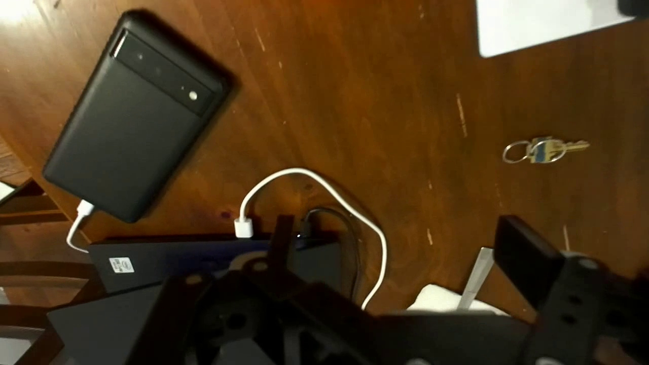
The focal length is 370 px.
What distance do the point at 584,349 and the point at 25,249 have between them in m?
0.919

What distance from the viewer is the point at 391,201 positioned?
325 mm

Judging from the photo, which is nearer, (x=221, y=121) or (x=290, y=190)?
(x=221, y=121)

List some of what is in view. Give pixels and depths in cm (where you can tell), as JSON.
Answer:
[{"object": "white cable", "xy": [298, 171]}, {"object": "black phone", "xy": [136, 116], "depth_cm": 26.8}, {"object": "black cord", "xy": [356, 253]}, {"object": "laptop", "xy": [163, 259], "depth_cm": 33.3}, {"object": "napkin", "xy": [433, 298], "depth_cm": 38.5}, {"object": "knife", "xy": [475, 278], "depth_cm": 37.2}]

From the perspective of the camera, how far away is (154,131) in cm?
27.5

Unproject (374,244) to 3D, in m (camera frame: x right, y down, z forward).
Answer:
(0.045, 0.055, 0.349)

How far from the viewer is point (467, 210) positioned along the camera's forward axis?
33.2 cm

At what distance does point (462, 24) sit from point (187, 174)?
0.776ft

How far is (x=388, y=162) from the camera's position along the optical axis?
0.306 m

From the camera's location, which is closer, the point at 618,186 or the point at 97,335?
the point at 97,335

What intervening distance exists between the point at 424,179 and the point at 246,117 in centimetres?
15.4

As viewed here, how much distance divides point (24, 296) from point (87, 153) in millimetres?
687

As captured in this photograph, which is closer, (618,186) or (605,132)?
(605,132)

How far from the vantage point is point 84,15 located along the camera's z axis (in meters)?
0.246

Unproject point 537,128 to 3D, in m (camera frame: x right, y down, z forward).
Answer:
(0.165, -0.045, 0.292)

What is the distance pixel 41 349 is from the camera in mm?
421

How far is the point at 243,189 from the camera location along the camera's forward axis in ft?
1.034

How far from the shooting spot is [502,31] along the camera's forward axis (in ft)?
0.826
